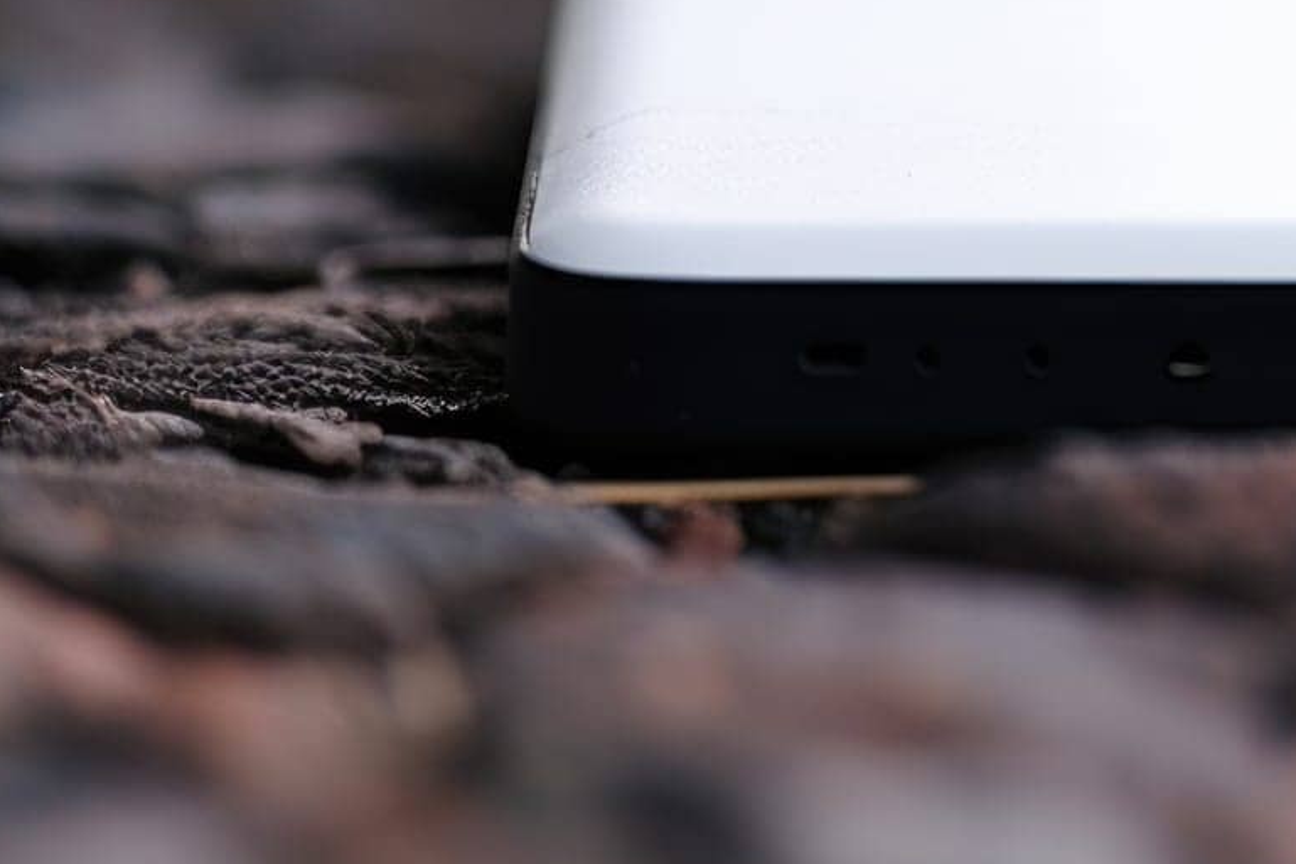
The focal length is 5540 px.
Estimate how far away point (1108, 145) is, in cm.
26.0
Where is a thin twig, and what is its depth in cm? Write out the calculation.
Pixel: (733, 490)
Edges: (556, 496), (917, 482)
Size in pixels = √((917 − 556)² + (496 − 482)²) = 361 px
Real size ≈ 1.6 cm
Distance = focal length × real size / size in pixels = 5540 × 1.6 / 361 = 24.6 cm
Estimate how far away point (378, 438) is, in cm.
26.1
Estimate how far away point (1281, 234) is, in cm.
25.1
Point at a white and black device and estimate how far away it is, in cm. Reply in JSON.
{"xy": [1278, 113], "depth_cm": 26.4}
